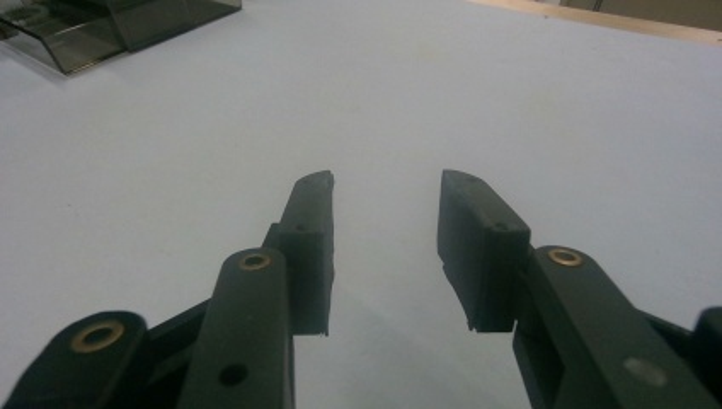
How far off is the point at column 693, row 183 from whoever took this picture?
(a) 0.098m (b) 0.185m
b
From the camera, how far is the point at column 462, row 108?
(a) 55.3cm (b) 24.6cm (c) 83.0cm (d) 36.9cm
b
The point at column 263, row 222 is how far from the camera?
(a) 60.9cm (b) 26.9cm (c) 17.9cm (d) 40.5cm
c
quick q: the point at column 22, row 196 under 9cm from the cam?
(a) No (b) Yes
a
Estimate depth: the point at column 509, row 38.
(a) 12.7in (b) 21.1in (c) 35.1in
a
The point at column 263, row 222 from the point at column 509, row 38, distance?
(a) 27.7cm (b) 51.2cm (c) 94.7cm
a
